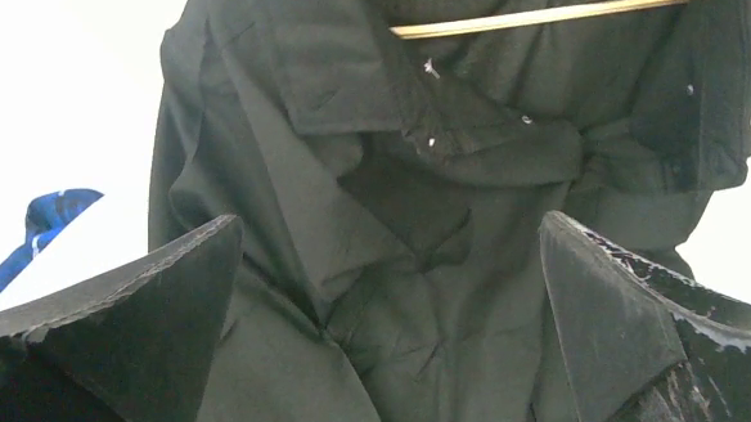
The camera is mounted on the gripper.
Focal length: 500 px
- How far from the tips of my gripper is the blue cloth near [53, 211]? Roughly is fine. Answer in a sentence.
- The gap between the jaw tips and the blue cloth is about 39cm.
